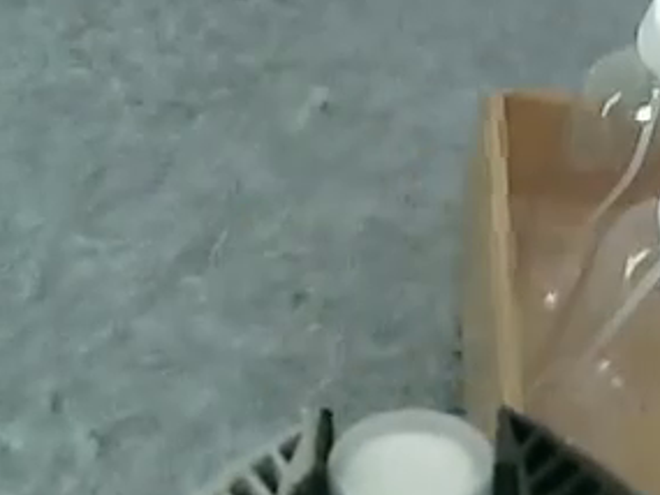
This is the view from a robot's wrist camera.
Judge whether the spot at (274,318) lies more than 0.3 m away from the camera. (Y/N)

Y

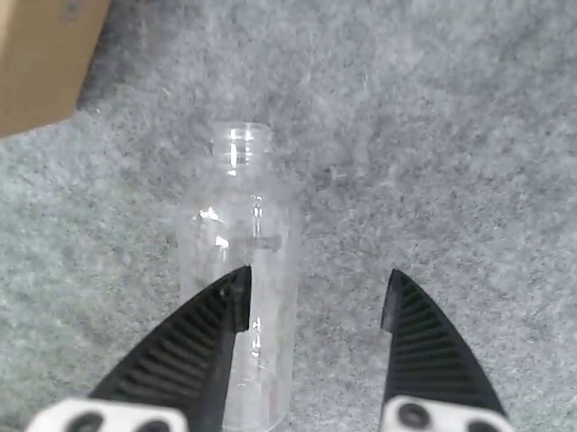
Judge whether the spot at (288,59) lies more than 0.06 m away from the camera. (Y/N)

Y

